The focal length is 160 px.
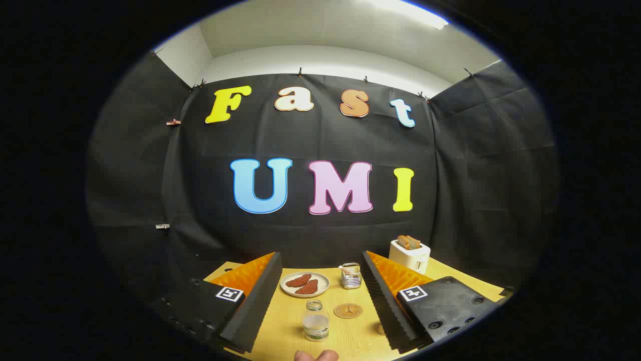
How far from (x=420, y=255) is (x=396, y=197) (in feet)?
1.482

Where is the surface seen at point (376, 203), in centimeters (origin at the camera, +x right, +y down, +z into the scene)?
(27.2, 10.0, 84.7)

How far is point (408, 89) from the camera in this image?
107.8 cm

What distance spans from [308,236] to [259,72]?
1301 millimetres

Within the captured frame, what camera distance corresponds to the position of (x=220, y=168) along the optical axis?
2.347ft

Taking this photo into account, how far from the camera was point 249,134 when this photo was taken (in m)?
0.763

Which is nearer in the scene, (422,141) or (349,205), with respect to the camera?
(349,205)

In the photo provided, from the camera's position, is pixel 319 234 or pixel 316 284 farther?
pixel 319 234

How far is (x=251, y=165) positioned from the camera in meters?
0.737

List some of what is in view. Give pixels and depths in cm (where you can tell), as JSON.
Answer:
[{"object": "small wooden worktop", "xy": [285, 321]}, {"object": "strip light", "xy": [416, 12]}, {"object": "bottle", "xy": [316, 321]}, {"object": "round coaster", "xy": [348, 310]}, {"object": "plate", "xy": [304, 284], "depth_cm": 53.2}, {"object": "small wire holder", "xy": [352, 276]}]

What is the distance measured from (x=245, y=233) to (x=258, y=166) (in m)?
0.385

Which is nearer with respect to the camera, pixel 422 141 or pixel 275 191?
pixel 275 191

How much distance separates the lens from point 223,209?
2.295 feet

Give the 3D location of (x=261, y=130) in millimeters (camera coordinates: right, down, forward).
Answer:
(-341, -342, 774)

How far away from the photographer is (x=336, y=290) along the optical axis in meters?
0.485

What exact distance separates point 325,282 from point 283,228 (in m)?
0.345

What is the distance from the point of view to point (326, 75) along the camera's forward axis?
2.954 feet

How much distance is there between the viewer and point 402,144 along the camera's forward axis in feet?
3.086
